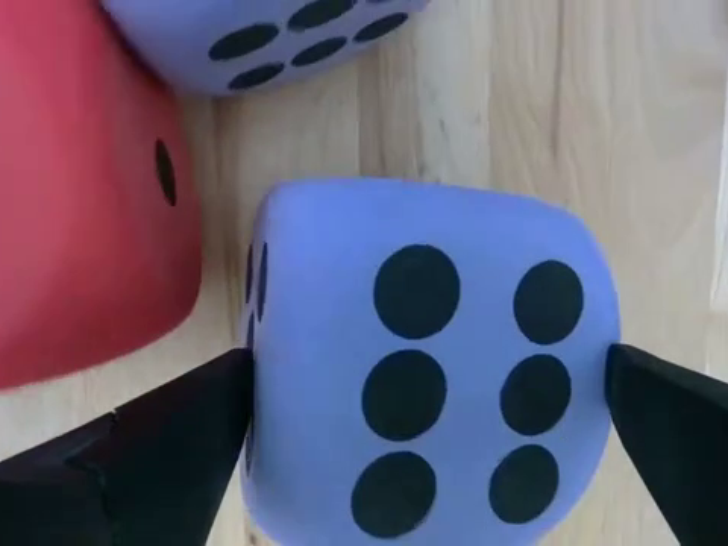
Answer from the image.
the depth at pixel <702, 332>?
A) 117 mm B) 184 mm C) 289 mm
B
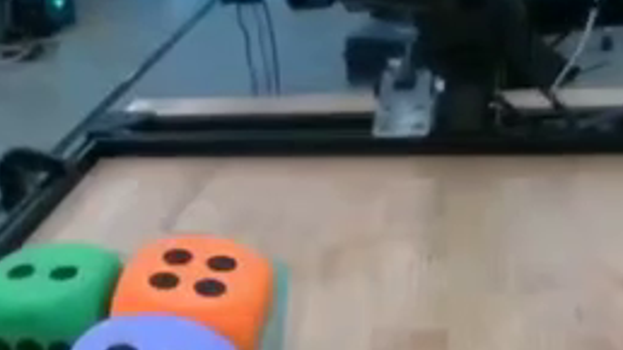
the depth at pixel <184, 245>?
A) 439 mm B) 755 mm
A
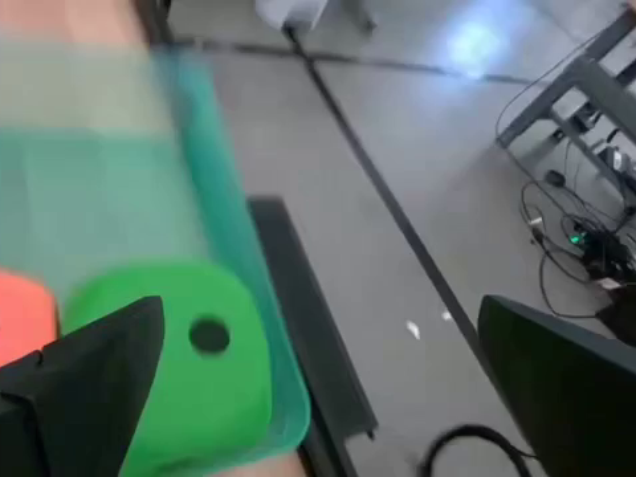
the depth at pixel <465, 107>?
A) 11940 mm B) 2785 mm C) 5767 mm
B
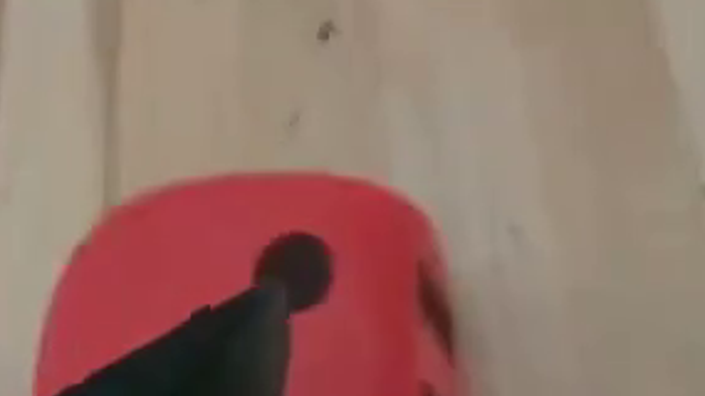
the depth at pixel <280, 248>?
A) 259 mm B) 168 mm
B
